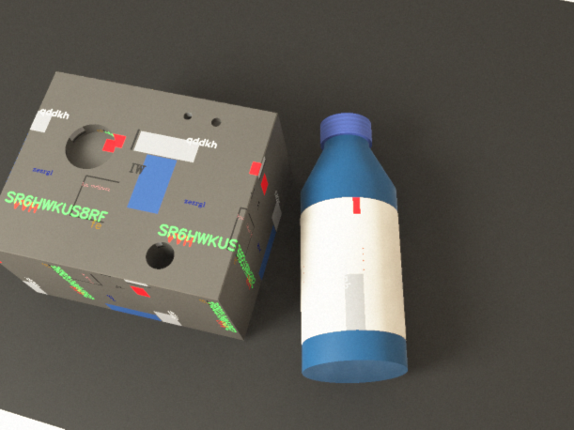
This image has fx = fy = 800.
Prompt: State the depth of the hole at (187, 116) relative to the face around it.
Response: approx. 0.2 inches

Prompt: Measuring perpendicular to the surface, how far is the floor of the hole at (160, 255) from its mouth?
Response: approx. 0.9 inches

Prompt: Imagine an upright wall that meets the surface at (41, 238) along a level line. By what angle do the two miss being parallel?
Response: approx. 90°

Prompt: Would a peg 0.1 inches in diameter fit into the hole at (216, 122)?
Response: yes

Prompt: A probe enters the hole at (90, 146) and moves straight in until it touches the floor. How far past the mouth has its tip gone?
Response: approx. 0.3 inches

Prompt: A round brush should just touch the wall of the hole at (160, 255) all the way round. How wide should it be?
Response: approx. 0.6 inches

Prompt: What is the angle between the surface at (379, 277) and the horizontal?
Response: approx. 33°

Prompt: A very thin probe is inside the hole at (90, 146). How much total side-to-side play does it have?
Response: approx. 1.0 inches

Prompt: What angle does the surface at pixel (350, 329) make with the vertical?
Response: approx. 88°

